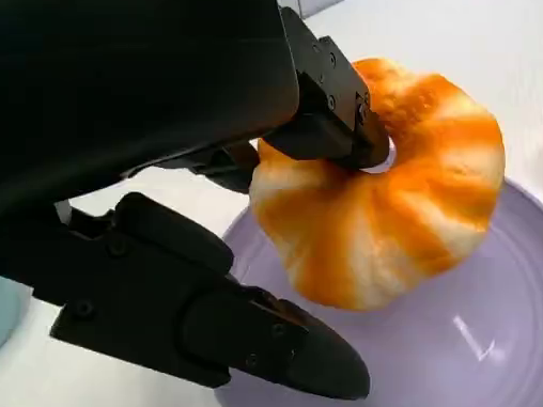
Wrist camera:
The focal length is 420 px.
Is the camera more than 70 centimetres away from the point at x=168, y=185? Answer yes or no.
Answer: no
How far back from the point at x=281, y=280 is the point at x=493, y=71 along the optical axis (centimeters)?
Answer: 7.9 centimetres
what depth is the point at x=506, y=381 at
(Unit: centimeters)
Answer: 18.4 centimetres
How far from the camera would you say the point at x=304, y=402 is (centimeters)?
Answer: 20.0 centimetres
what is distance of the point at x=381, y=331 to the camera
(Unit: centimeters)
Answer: 21.8 centimetres
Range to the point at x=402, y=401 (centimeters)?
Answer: 19.1 centimetres
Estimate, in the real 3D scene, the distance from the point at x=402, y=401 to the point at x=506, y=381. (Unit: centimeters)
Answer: 4.9 centimetres
